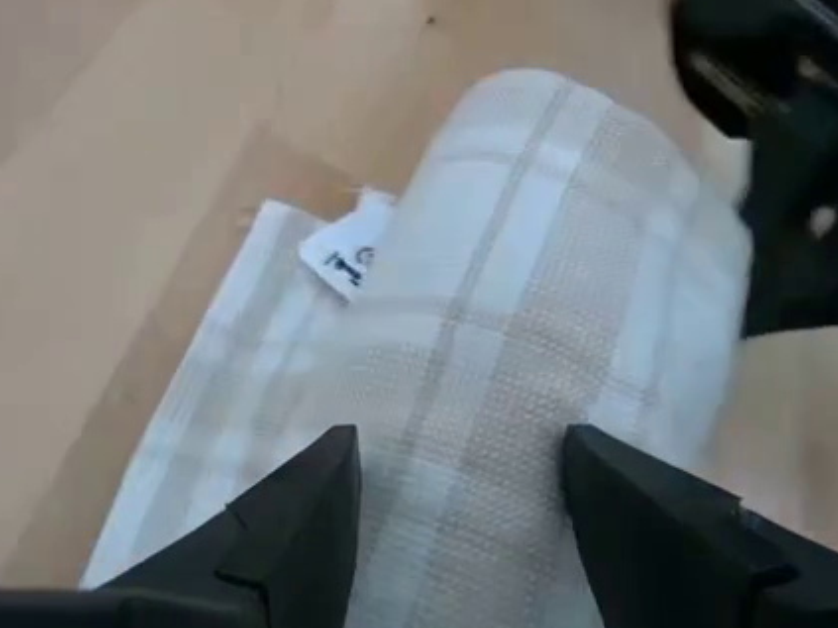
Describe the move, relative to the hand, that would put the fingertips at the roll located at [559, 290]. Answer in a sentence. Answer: The TCP reaches the roll located at [559, 290] after a tool-frame translation of 21 millimeters right, 24 millimeters up and 29 millimeters forward.
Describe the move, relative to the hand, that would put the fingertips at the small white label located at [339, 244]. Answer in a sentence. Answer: The TCP reaches the small white label located at [339, 244] after a tool-frame translation of 29 millimeters left, 23 millimeters up and 85 millimeters forward.
